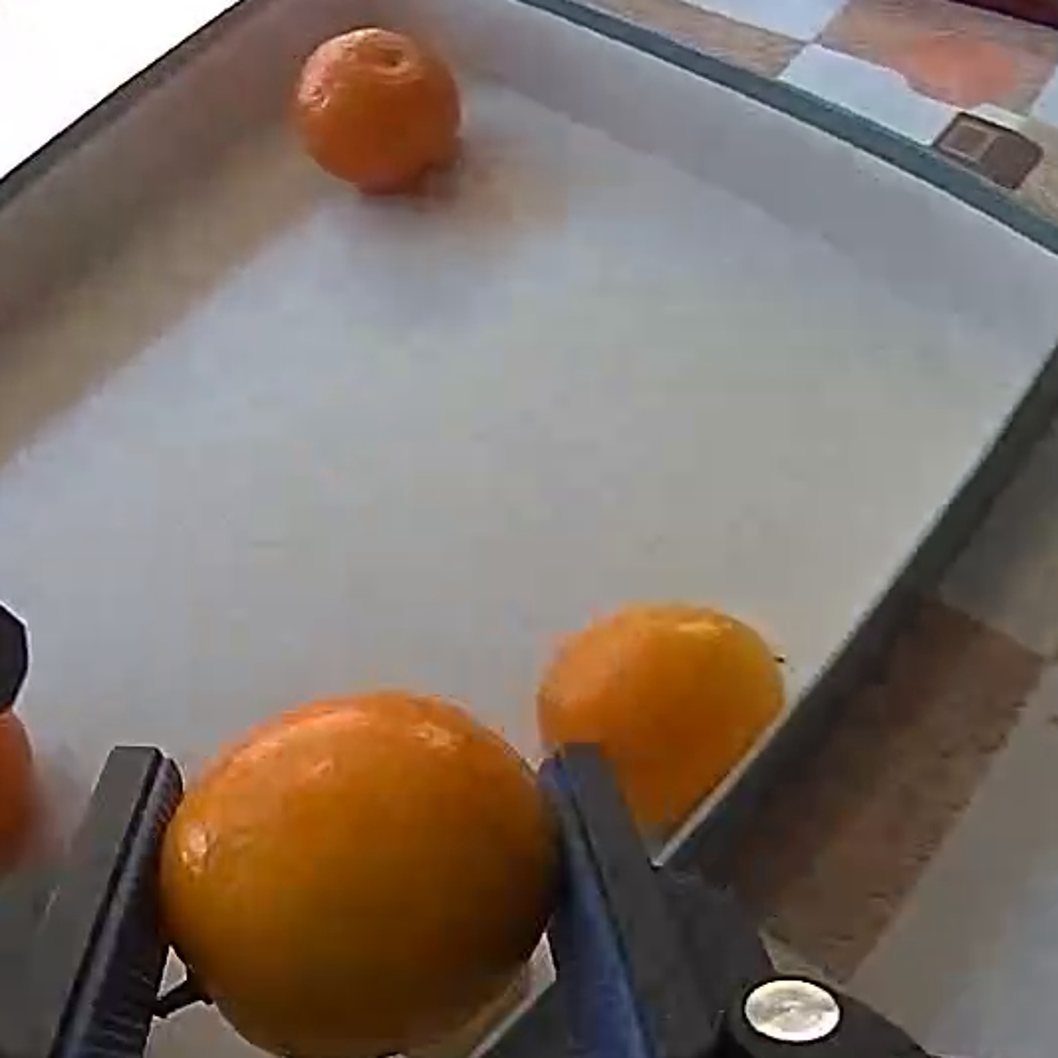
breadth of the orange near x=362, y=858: 3.5 centimeters
